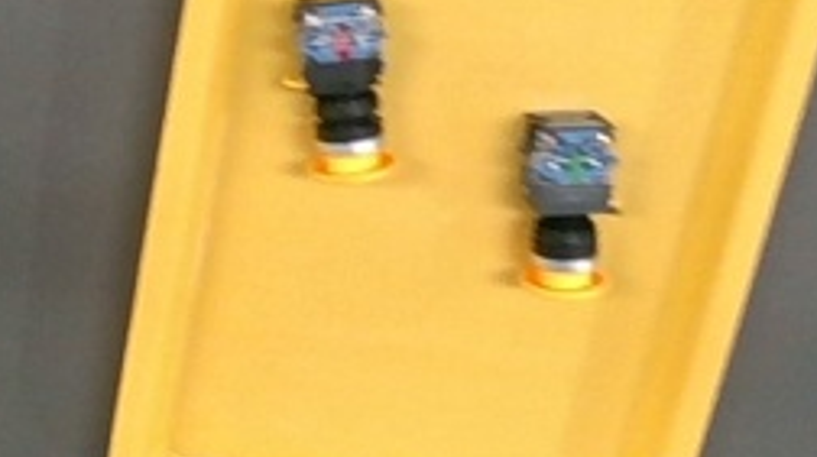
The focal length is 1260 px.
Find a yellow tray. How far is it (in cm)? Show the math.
Location: (348, 380)
Endpoints: (161, 159), (754, 270)
Size in pixels = sqrt((754 - 161)^2 + (270 - 159)^2) = 603 px
Actual size: about 26.6 cm
Distance = focal length * actual size / size in pixels = 1260 * 26.6 / 603 = 55.6 cm
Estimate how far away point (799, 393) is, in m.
0.601
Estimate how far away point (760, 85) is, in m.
0.541
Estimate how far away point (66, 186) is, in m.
0.560
